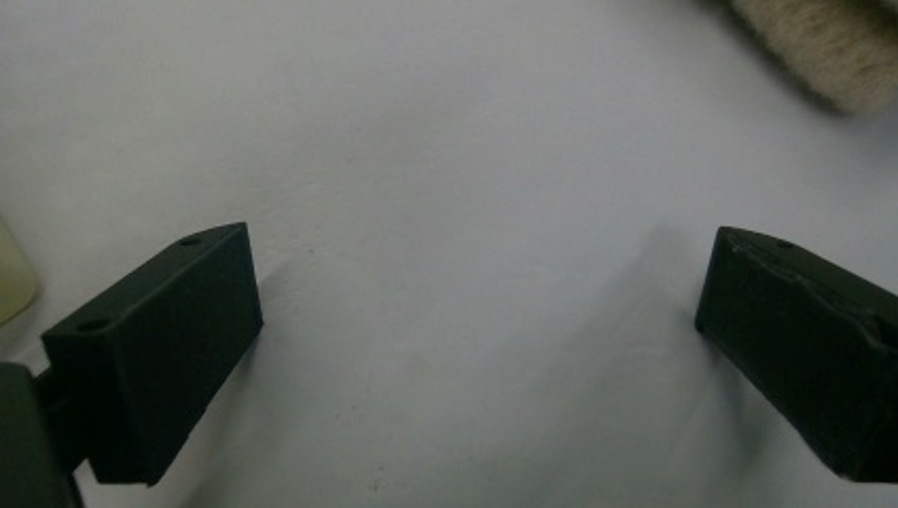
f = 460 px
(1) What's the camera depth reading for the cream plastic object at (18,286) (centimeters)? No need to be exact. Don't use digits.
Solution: nine centimetres
